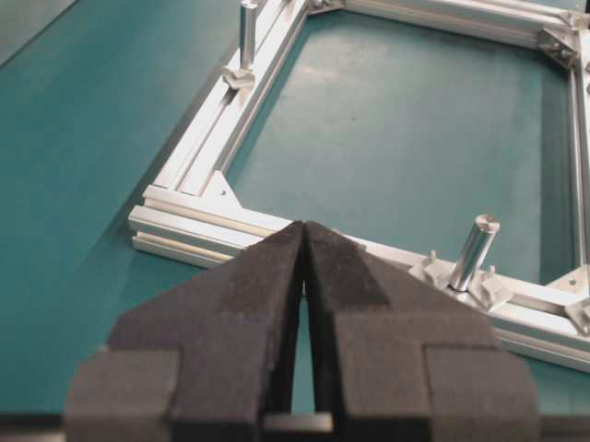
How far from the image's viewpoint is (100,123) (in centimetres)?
44.1

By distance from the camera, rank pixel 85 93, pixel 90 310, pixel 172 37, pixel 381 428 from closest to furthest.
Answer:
pixel 381 428 < pixel 90 310 < pixel 85 93 < pixel 172 37

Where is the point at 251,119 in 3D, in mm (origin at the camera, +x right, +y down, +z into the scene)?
(-26, -75, 446)

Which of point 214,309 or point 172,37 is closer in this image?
point 214,309

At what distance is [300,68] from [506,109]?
0.575ft

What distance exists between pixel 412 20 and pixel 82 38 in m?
0.306

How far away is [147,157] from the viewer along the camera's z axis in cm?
42.0

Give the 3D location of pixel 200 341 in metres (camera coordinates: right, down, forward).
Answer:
(-0.011, 0.016, 0.076)

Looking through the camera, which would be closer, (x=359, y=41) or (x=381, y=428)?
(x=381, y=428)

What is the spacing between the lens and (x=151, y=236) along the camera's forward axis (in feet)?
1.176

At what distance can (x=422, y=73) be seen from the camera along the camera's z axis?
511 mm

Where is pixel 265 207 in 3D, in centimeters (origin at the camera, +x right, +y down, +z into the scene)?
(-1.3, -0.6, 39.6)

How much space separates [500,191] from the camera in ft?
1.381

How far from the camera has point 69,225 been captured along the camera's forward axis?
375 millimetres

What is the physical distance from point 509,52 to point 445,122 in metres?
0.132

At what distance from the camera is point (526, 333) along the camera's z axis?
32.7cm

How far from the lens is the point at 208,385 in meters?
0.070

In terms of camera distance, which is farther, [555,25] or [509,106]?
[555,25]

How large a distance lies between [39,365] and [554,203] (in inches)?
13.83

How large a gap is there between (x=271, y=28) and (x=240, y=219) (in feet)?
0.743

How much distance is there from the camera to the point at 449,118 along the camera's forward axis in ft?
1.550

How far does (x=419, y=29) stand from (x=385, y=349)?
1.753 feet

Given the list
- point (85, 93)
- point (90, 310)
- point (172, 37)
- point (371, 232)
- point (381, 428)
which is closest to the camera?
point (381, 428)
